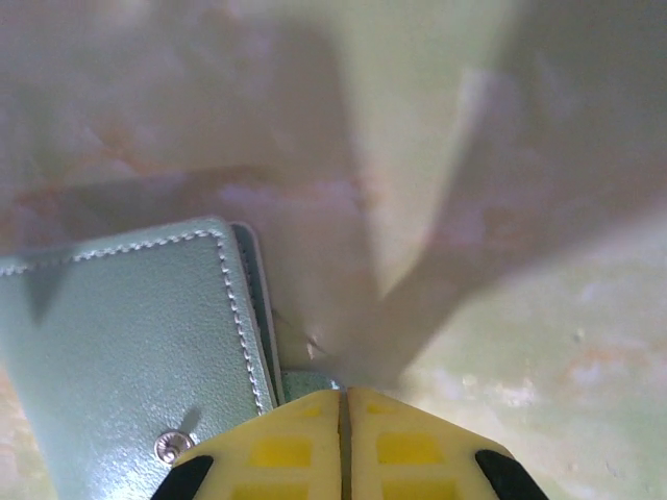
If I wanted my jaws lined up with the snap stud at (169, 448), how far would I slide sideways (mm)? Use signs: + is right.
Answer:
-45
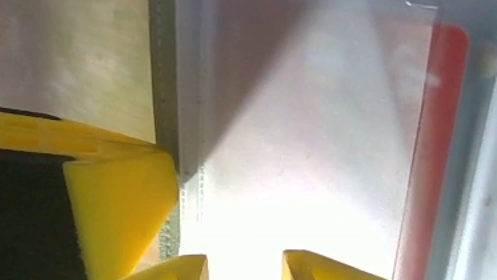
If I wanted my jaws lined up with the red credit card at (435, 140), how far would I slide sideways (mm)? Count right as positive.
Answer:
36
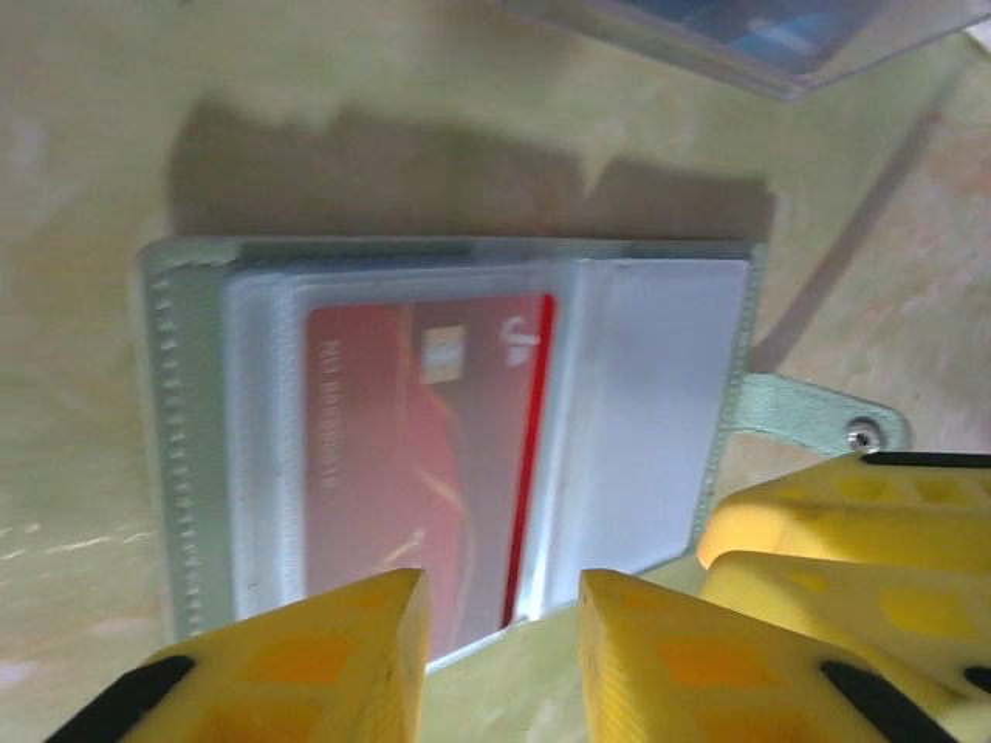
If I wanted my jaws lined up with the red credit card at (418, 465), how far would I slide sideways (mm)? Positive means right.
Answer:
-17
